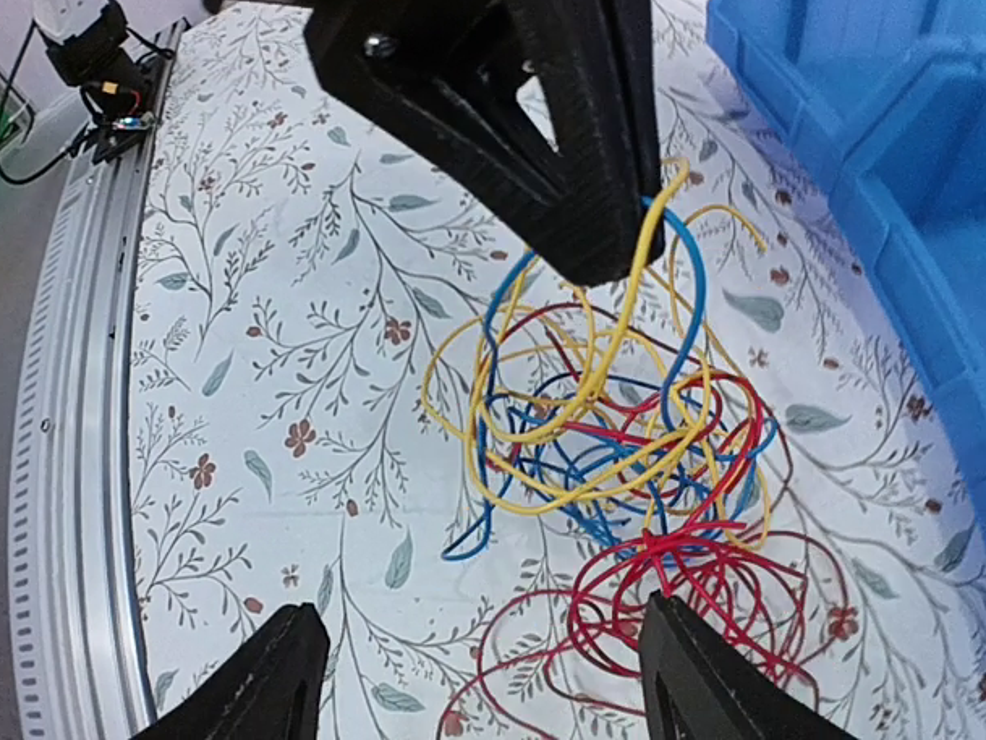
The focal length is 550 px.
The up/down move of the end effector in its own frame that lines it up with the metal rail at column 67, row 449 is 10 cm down.
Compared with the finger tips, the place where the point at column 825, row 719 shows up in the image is lower.
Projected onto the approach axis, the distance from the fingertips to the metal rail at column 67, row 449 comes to 18 cm.
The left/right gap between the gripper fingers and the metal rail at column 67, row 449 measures 27 cm left.
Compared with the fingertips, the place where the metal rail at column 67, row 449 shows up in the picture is higher.
